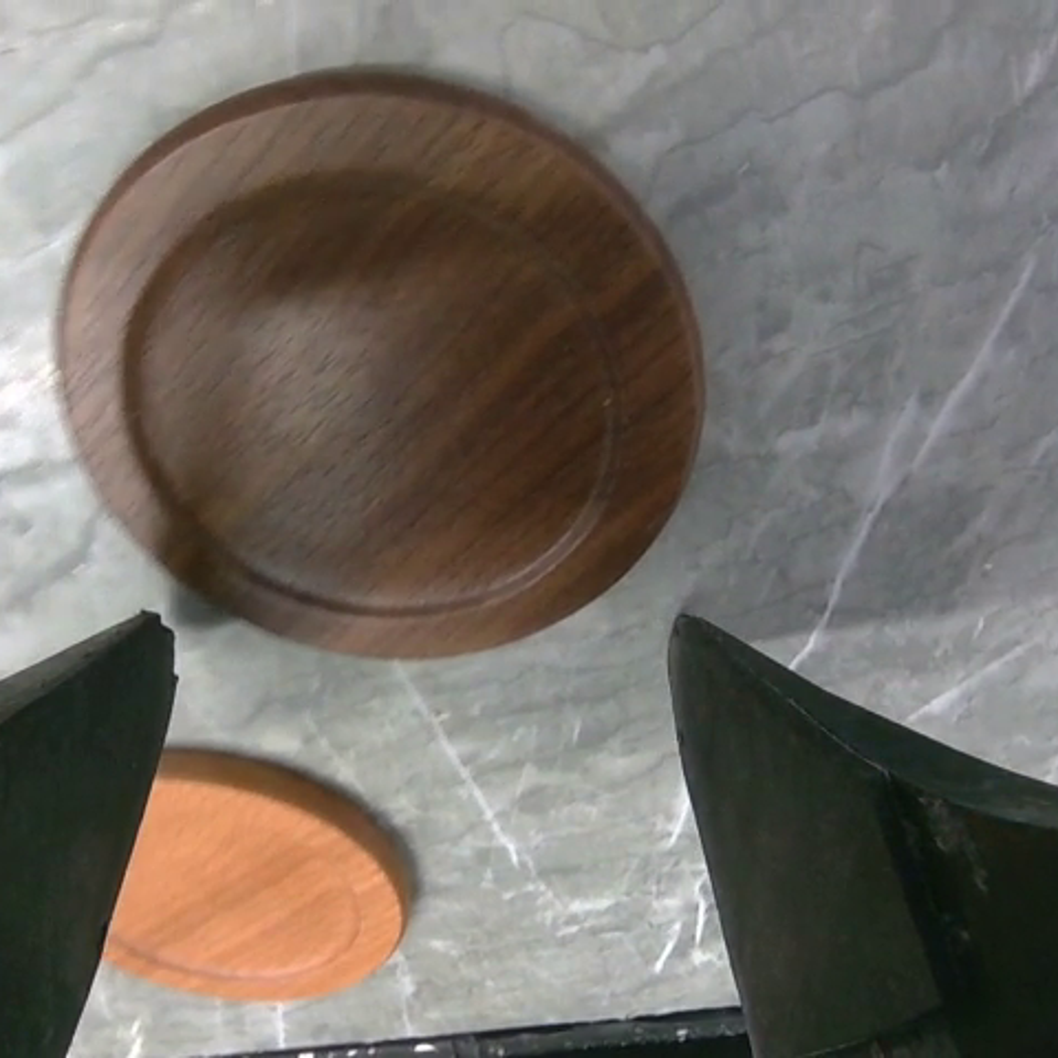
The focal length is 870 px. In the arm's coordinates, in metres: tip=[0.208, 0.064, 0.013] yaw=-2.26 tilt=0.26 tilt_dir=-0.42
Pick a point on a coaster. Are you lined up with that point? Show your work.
Coaster: at (382, 373)
Spot straight below the gripper: (419, 631)
Offset right in the picture ~ -0.003 m
Offset up in the picture ~ 0.049 m
Picture right, in the arm's axes = (cos(yaw), sin(yaw)) = (cos(-2.26), sin(-2.26)) = (-0.636, -0.772)
Picture up, in the arm's axes = (-sin(yaw), cos(yaw)) = (0.772, -0.636)
Move = offset right * picture right + offset up * picture up = -0.003 * (-0.636, -0.772) + 0.049 * (0.772, -0.636) = (0.040, -0.029) m
Target = tip + move = (0.208, 0.064) + (0.040, -0.029) = (0.248, 0.035) m
Distance to move = sqrt(0.040**2 + (-0.029)**2) = 0.049 m
Lined up (within 0.02 m)? 0.049 >= 0.02, so no
